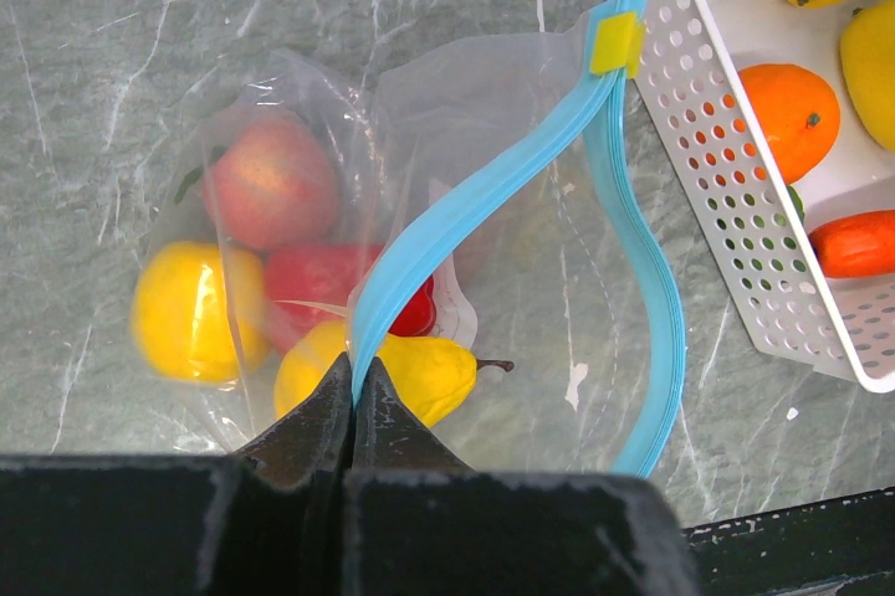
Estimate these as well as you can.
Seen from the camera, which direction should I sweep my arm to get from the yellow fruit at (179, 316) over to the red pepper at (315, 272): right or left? right
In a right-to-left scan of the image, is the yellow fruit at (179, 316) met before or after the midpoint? after
